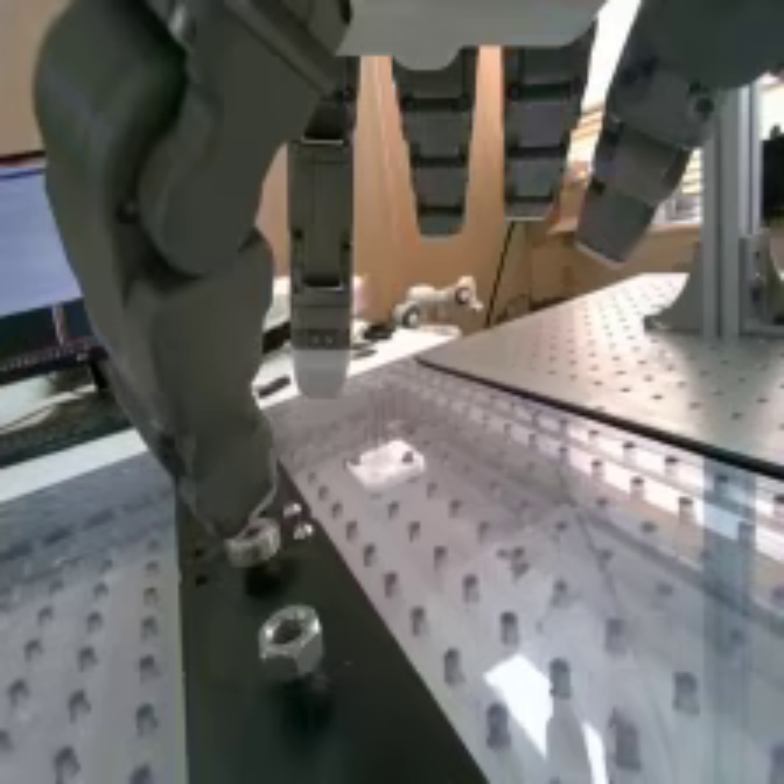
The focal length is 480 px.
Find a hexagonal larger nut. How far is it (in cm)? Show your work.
Location: (288, 642)
Opposite edges: (260, 644), (323, 644)
Apparent size = 323 - 260 = 63 px
True size ≈ 1.9 cm
Distance = focal length × true size / apparent size = 480 × 1.9 / 63 = 14.5 cm
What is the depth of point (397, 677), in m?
0.149
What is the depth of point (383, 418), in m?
0.386
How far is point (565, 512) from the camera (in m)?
0.224
